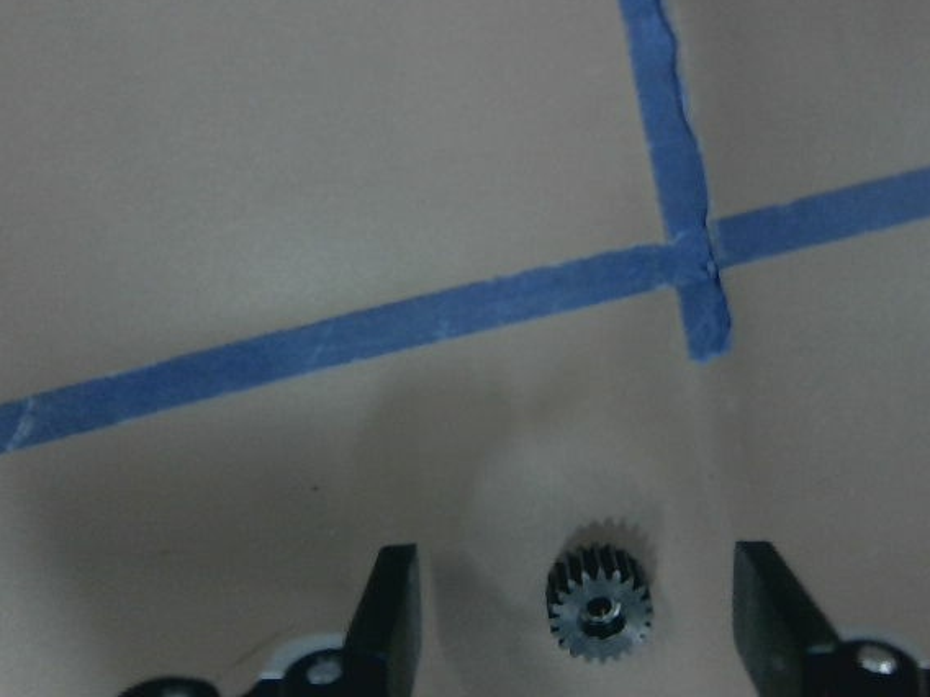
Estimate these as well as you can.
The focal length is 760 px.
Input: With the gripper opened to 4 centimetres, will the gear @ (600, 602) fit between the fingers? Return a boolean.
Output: true
